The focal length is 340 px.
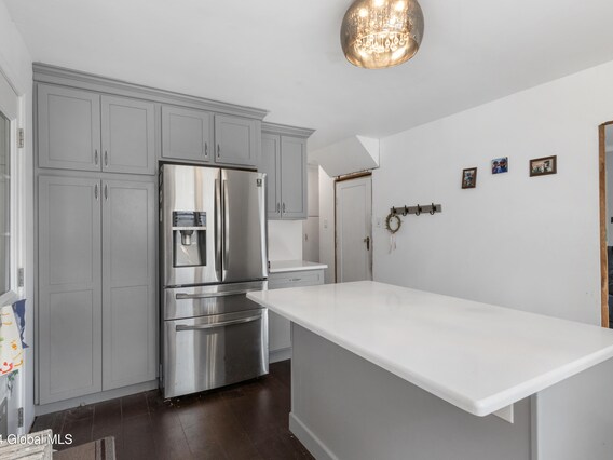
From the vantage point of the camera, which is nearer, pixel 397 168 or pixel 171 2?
pixel 171 2

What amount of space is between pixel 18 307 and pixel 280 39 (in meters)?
2.06

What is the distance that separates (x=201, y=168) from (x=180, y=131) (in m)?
0.45

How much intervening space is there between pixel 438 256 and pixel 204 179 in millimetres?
2477

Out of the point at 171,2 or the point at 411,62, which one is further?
the point at 411,62

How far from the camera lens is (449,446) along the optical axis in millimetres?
1159

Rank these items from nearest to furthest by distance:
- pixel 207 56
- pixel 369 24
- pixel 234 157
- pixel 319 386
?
pixel 369 24 → pixel 319 386 → pixel 207 56 → pixel 234 157

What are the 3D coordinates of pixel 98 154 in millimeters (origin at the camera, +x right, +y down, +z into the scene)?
(-1541, -557, 2535)

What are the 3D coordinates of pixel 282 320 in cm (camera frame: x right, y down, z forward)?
(-24, 90, 340)

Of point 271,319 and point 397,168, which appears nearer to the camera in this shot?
point 271,319

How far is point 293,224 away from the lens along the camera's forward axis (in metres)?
4.19

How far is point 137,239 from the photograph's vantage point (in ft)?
8.76

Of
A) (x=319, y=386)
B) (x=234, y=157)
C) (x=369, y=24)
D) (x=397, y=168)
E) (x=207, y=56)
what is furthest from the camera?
(x=397, y=168)

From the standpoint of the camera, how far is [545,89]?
271 centimetres

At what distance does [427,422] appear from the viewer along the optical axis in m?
1.24

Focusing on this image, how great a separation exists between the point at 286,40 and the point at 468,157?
2161mm

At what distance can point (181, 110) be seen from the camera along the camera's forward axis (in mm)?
2870

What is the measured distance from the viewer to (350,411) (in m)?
1.62

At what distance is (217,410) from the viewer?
2452 mm

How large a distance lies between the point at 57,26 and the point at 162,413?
2519mm

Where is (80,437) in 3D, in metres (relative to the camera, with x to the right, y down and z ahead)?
(-1.42, 1.31, 2.15)

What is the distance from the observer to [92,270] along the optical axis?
8.25ft

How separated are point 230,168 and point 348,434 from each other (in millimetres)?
2177
